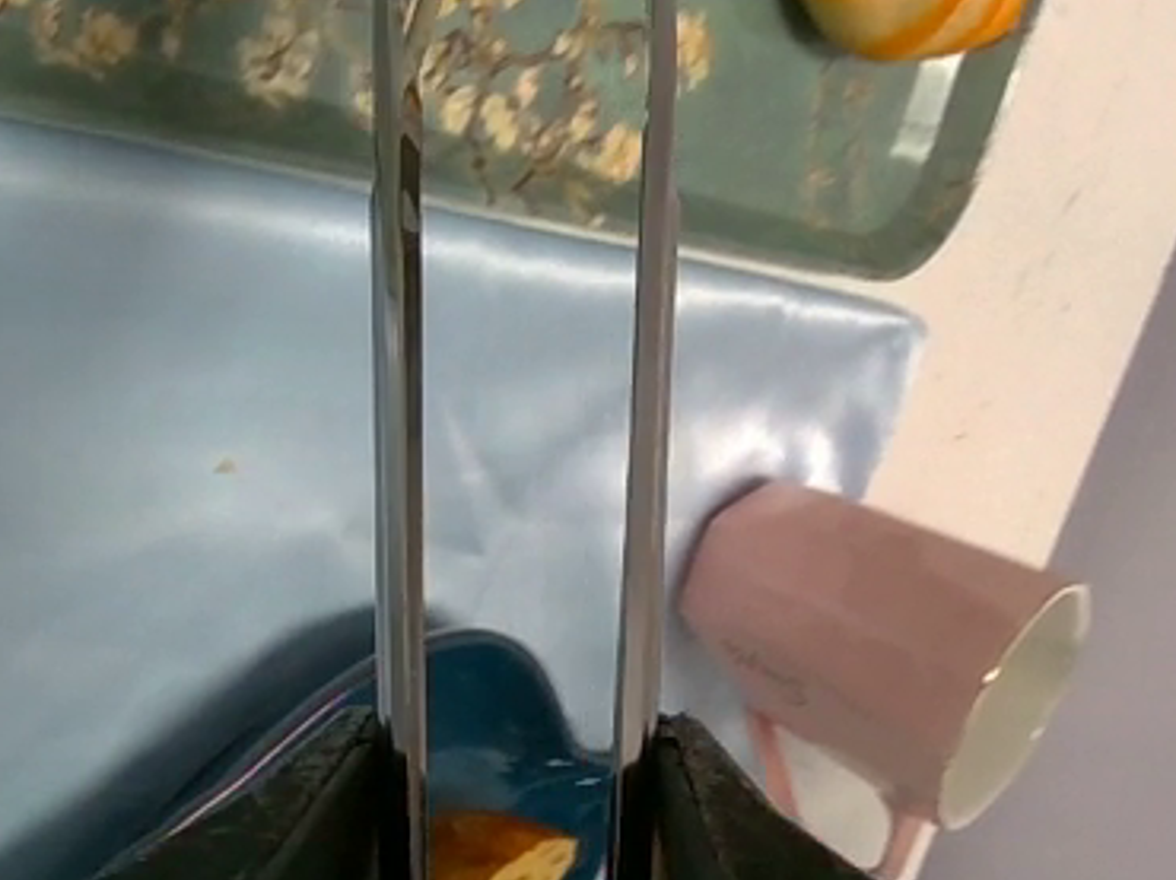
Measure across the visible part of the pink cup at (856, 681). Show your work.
Real size: about 11.8 cm
Opposite edges: (682, 612), (1027, 750)
Apparent size = sqrt((1027 - 682)^2 + (750 - 612)^2) = 372 px
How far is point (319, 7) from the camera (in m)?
0.230
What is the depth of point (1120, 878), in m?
0.777
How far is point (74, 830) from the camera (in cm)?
27.5
